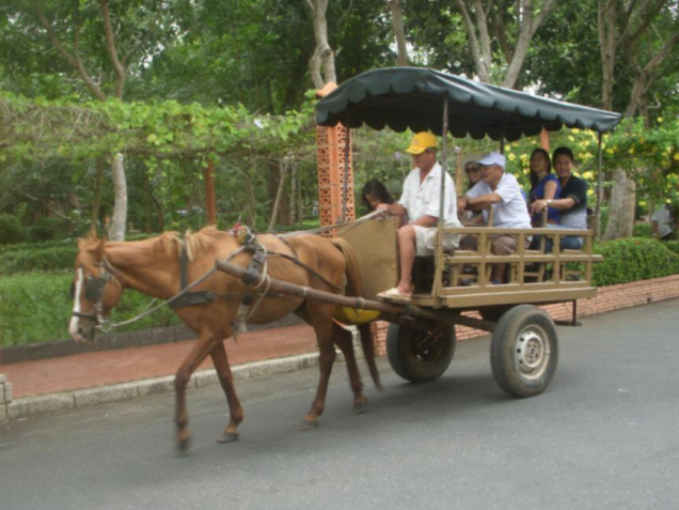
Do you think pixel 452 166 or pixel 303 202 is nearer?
pixel 452 166

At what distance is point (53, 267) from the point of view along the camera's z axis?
17465 mm

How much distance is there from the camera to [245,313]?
630 cm

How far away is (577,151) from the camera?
50.1 feet

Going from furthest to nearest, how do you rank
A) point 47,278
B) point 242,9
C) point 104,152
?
point 242,9 > point 47,278 > point 104,152

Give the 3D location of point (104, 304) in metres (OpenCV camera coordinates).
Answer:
(-1.76, 0.37, 5.69)

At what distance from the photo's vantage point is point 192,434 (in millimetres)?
6548

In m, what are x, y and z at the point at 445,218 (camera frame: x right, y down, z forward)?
(0.95, -0.33, 6.89)

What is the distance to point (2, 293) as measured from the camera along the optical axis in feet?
32.1

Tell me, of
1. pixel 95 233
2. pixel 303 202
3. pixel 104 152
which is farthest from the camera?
pixel 303 202

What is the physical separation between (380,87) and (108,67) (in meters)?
9.67

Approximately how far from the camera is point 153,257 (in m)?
5.99

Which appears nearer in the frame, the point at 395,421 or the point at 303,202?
the point at 395,421

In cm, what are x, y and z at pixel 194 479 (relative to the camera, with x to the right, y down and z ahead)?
(-101, 156, 533)

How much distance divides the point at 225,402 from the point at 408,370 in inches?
75.4

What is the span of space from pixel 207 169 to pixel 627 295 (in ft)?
26.1

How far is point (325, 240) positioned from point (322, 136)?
3.98m

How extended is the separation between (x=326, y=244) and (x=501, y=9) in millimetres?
11765

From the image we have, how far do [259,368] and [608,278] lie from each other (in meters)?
7.52

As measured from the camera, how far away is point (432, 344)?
27.2 feet

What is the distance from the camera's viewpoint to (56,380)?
865 cm

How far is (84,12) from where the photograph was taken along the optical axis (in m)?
12.7

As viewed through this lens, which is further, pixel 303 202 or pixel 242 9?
pixel 303 202
